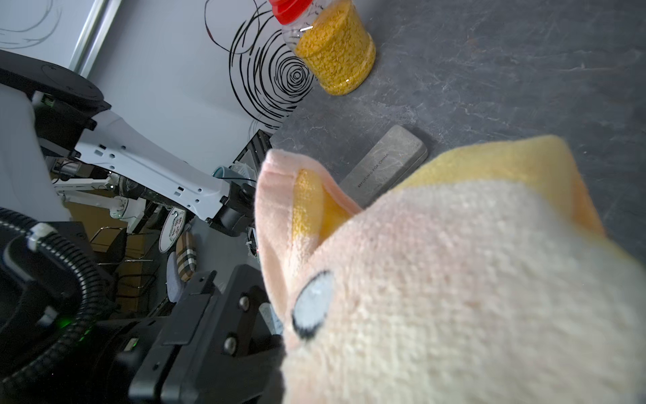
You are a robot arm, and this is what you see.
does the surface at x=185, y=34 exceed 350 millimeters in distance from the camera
Yes
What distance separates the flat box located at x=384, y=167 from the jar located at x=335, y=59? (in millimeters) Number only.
231
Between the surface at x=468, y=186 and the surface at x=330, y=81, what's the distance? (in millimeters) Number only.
488
